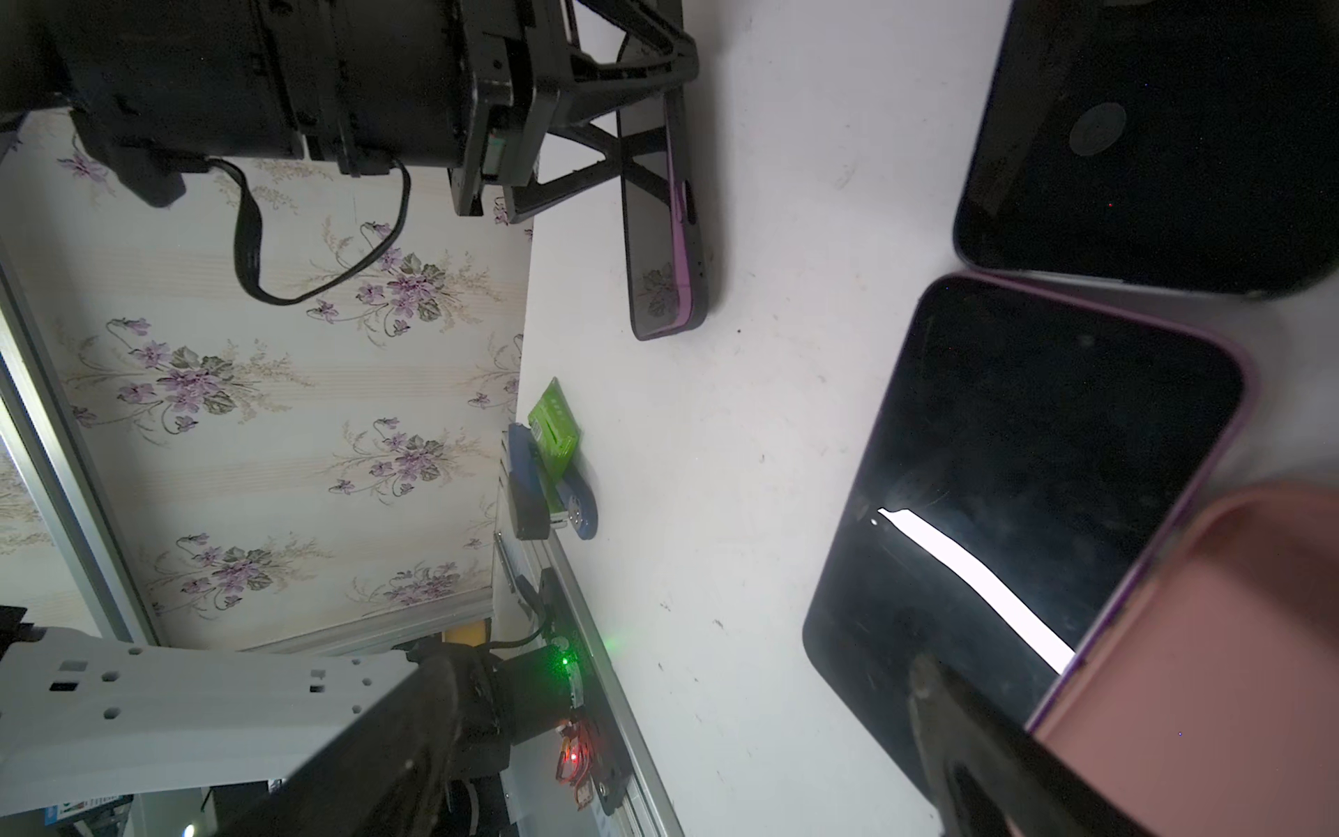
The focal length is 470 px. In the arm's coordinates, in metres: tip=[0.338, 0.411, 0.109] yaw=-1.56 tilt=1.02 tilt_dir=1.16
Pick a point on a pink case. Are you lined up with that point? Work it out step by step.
Pink case: pixel (1192, 722)
Spot straight below the gripper: (932, 570)
Offset right in the picture ~ 0.057 m
Offset up in the picture ~ -0.013 m
Picture right, in the arm's axes = (cos(yaw), sin(yaw)) = (cos(-1.56), sin(-1.56)) = (0.011, -1.000)
Picture up, in the arm's axes = (-sin(yaw), cos(yaw)) = (1.000, 0.011)
Move = offset right * picture right + offset up * picture up = 0.057 * (0.011, -1.000) + (-0.013) * (1.000, 0.011) = (-0.012, -0.057) m
New position = tip + move = (0.338, 0.411) + (-0.012, -0.057) = (0.326, 0.354) m
Distance to move = sqrt((-0.012)**2 + (-0.057)**2) = 0.058 m
Lined up (within 0.02 m)? 0.058 >= 0.02, so no
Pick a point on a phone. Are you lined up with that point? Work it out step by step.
Phone: pixel (1062, 411)
Spot straight below the gripper: (932, 570)
Offset right in the picture ~ 0.030 m
Offset up in the picture ~ 0.050 m
Picture right, in the arm's axes = (cos(yaw), sin(yaw)) = (cos(-1.56), sin(-1.56)) = (0.011, -1.000)
Picture up, in the arm's axes = (-sin(yaw), cos(yaw)) = (1.000, 0.011)
Move = offset right * picture right + offset up * picture up = 0.030 * (0.011, -1.000) + 0.050 * (1.000, 0.011) = (0.050, -0.029) m
New position = tip + move = (0.338, 0.411) + (0.050, -0.029) = (0.388, 0.382) m
Distance to move = sqrt(0.050**2 + (-0.029)**2) = 0.058 m
Lined up (within 0.02 m)? 0.058 >= 0.02, so no
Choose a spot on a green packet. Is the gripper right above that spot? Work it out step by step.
Green packet: pixel (555, 431)
Spot straight below the gripper: (932, 570)
Offset right in the picture ~ -0.322 m
Offset up in the picture ~ 0.005 m
Picture right, in the arm's axes = (cos(yaw), sin(yaw)) = (cos(-1.56), sin(-1.56)) = (0.011, -1.000)
Picture up, in the arm's axes = (-sin(yaw), cos(yaw)) = (1.000, 0.011)
Move = offset right * picture right + offset up * picture up = -0.322 * (0.011, -1.000) + 0.005 * (1.000, 0.011) = (0.001, 0.322) m
New position = tip + move = (0.338, 0.411) + (0.001, 0.322) = (0.339, 0.733) m
Distance to move = sqrt(0.001**2 + 0.322**2) = 0.322 m
Lined up (within 0.02 m)? 0.322 >= 0.02, so no
